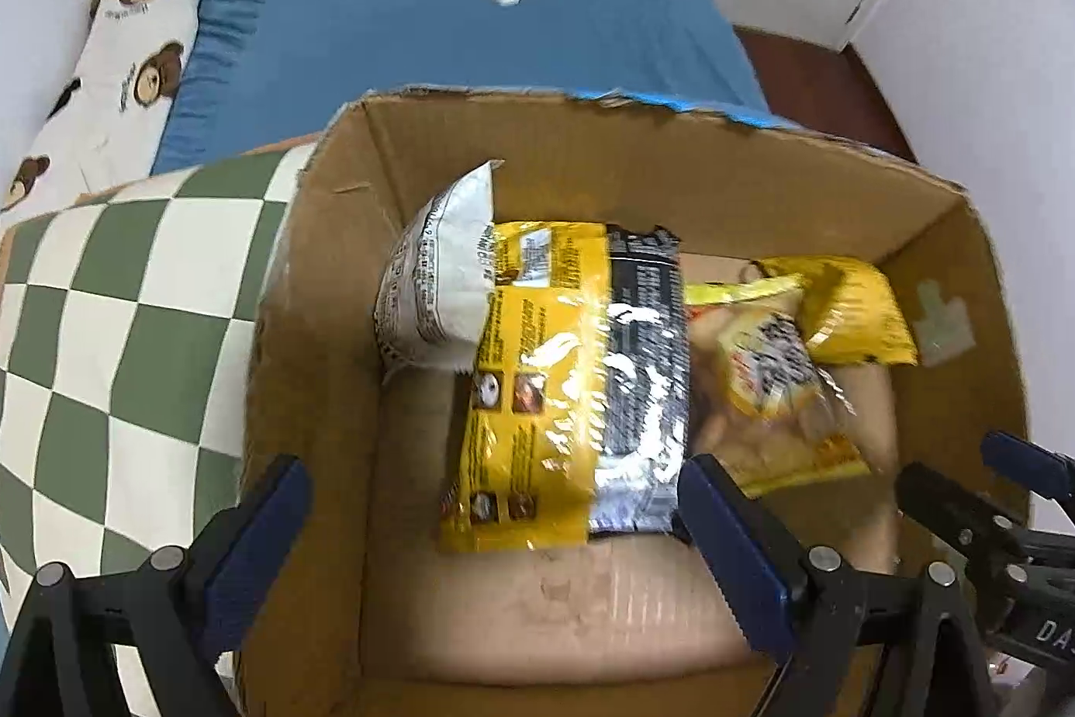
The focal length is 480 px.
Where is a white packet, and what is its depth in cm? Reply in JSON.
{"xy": [436, 277], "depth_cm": 18.3}
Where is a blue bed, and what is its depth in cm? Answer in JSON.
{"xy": [490, 29], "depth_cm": 75.8}
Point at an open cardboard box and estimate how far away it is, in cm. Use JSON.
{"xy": [645, 161], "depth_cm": 18.7}
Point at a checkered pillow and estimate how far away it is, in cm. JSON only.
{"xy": [102, 339], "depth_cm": 23.0}
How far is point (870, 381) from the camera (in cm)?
22.4
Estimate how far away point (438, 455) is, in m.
0.217
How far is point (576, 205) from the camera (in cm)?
21.7
